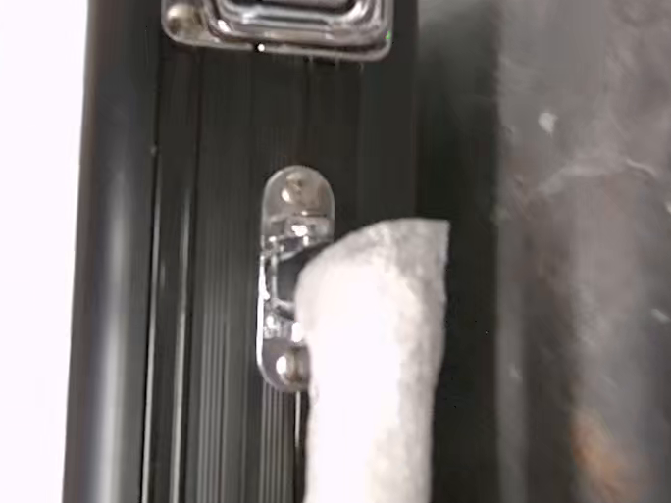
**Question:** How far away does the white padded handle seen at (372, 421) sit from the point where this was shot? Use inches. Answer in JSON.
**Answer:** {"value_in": 3.2}

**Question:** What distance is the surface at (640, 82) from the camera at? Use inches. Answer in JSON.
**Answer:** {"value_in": 5.7}

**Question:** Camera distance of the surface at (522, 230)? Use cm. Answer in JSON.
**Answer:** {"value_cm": 17.6}

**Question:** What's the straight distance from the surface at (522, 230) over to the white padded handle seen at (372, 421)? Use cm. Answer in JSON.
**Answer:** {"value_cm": 10.9}

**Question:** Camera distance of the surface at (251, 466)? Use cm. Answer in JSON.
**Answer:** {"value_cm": 11.1}

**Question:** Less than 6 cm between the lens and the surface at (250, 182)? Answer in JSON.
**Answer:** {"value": false}

